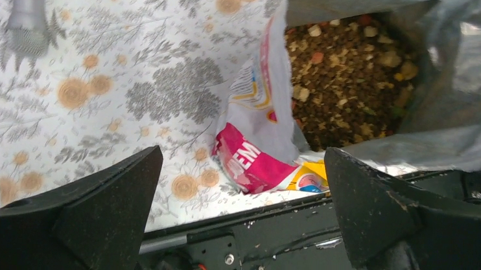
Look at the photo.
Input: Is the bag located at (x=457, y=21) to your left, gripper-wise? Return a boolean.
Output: false
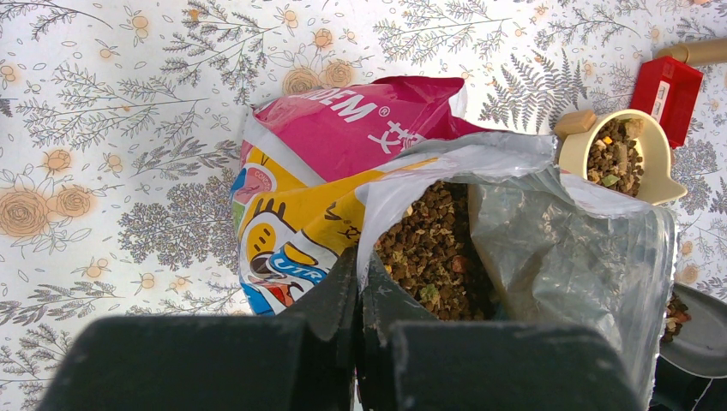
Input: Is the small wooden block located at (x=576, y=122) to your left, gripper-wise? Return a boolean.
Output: false
